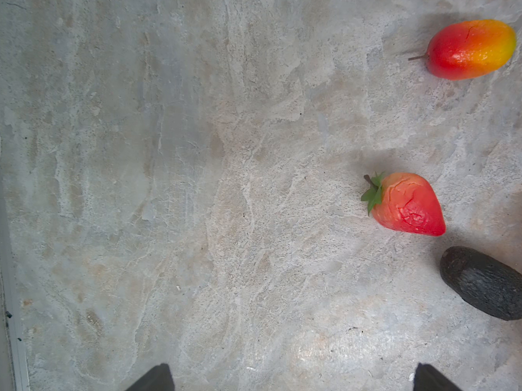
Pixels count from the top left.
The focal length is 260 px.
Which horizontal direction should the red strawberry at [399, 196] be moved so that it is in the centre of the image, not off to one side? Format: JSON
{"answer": "left"}
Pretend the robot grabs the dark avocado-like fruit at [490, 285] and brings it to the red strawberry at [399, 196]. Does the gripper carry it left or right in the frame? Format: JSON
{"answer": "left"}
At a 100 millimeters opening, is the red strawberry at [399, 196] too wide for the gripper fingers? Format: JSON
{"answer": false}
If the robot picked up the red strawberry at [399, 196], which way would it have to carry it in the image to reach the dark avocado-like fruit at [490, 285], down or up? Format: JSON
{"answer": "down"}
